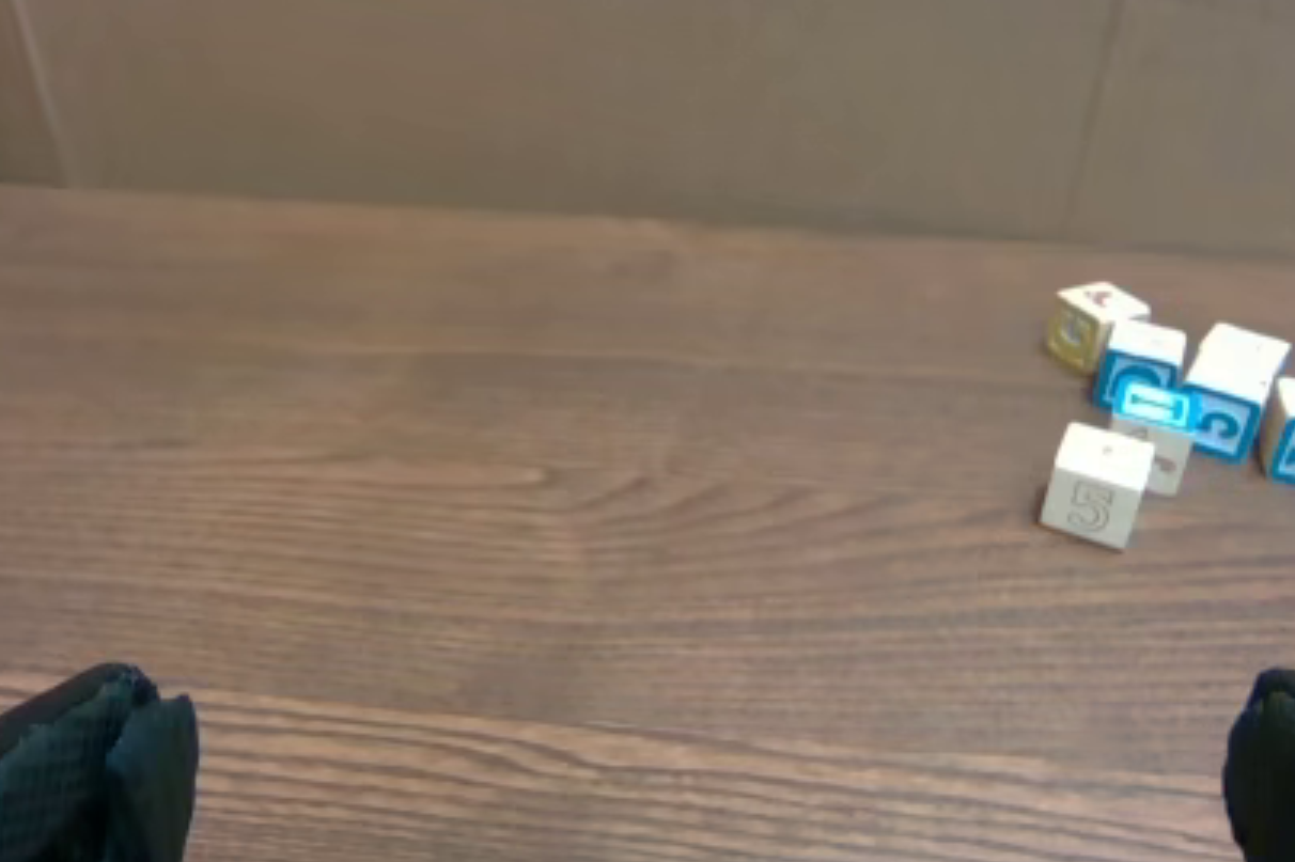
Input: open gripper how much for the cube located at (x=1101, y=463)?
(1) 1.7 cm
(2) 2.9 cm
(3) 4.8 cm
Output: (2) 2.9 cm
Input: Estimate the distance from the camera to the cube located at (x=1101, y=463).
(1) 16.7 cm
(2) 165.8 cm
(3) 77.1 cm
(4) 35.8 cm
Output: (4) 35.8 cm
